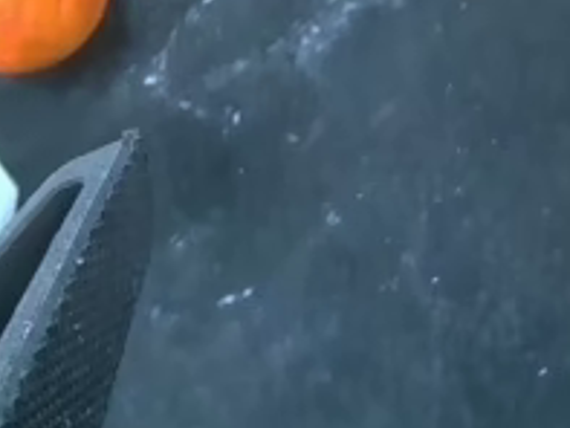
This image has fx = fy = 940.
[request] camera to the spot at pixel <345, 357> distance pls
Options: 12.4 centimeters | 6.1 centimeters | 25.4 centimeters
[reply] 25.4 centimeters
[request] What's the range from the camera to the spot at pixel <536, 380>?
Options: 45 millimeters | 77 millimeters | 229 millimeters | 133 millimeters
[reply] 229 millimeters
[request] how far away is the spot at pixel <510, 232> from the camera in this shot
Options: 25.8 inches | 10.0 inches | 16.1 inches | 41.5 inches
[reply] 10.0 inches
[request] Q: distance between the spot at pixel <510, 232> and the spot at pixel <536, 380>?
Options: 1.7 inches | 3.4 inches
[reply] 1.7 inches
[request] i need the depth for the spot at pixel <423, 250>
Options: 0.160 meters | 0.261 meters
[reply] 0.261 meters
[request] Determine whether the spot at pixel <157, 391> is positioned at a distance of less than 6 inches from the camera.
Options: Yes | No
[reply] No
